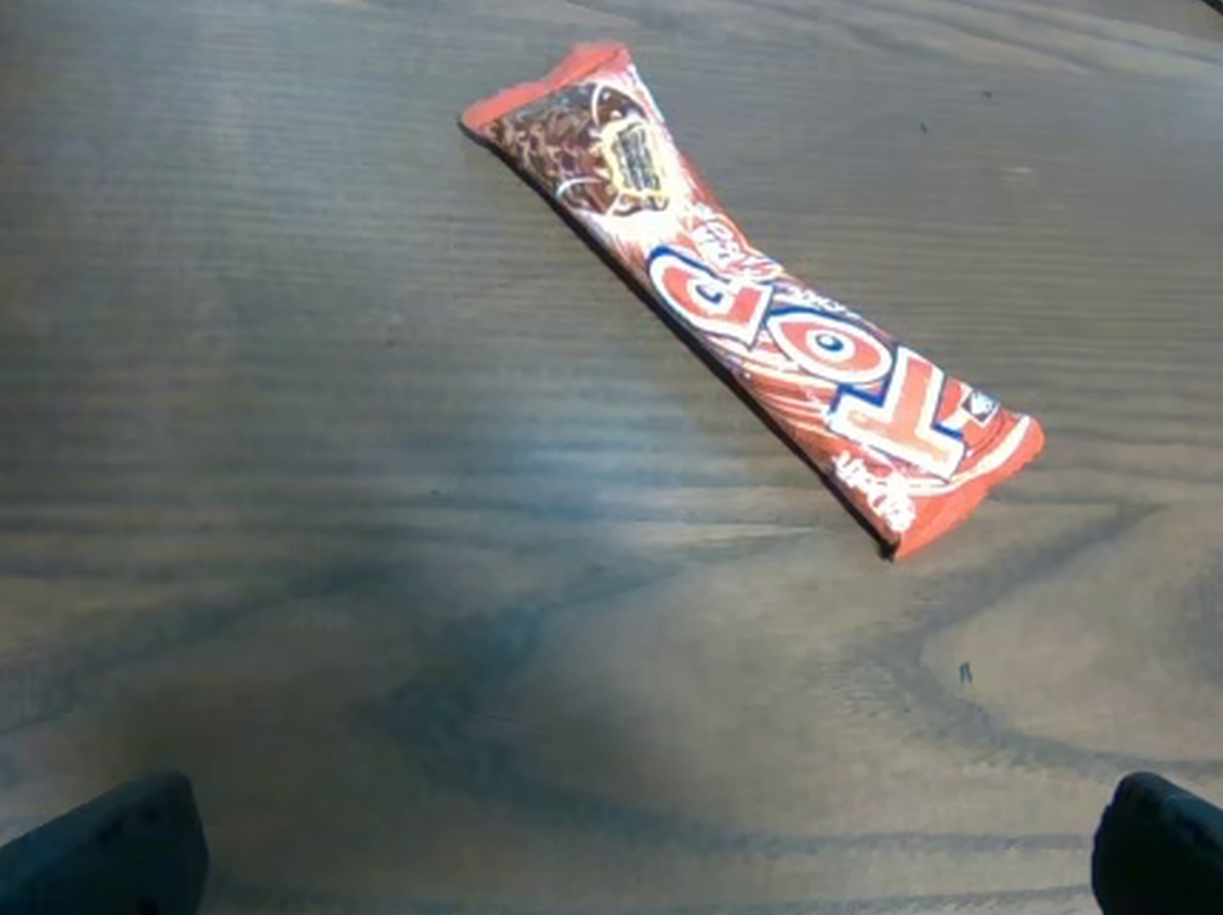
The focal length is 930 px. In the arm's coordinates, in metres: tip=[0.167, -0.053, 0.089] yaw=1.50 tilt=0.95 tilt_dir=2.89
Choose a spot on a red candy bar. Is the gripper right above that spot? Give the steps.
Red candy bar: pixel (910, 437)
Spot straight below the gripper: (511, 893)
Offset right in the picture ≈ 0.090 m
Offset up in the picture ≈ 0.107 m
Picture right, in the arm's axes = (cos(yaw), sin(yaw)) = (cos(1.50), sin(1.50)) = (0.071, 0.997)
Picture up, in the arm's axes = (-sin(yaw), cos(yaw)) = (-0.997, 0.071)
Move = offset right × picture right + offset up × picture up = 0.090 × (0.071, 0.997) + 0.107 × (-0.997, 0.071) = (-0.100, 0.097) m
Target = tip + move = (0.167, -0.053) + (-0.100, 0.097) = (0.067, 0.044) m
Length of the move = √((-0.100)² + 0.097²) = 0.139 m
Lined up (within 0.02 m)? 0.139 ≥ 0.02, so no
